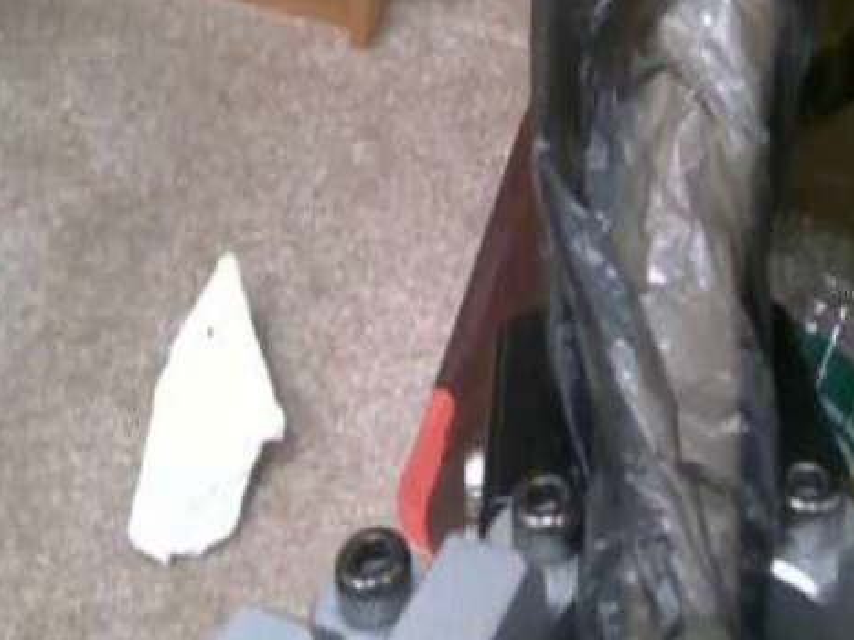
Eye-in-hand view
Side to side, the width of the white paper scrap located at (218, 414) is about 6.7 cm.
